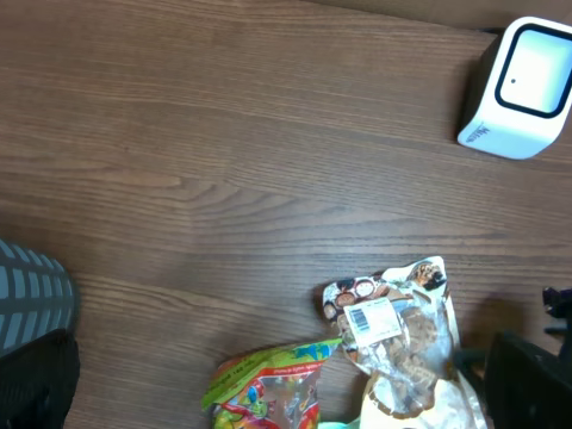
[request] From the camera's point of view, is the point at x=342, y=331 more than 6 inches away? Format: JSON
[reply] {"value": true}
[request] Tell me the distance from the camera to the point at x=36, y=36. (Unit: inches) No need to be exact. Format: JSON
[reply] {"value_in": 18}
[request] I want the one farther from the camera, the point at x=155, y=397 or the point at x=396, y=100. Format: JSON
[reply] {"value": "point at x=396, y=100"}
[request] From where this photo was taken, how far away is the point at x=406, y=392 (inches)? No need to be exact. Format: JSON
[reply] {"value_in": 15}
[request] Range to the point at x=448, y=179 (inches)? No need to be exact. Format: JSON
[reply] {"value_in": 18}
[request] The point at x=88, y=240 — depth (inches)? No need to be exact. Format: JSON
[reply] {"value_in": 17}
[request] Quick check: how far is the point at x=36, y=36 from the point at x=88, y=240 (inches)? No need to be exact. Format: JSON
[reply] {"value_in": 11}
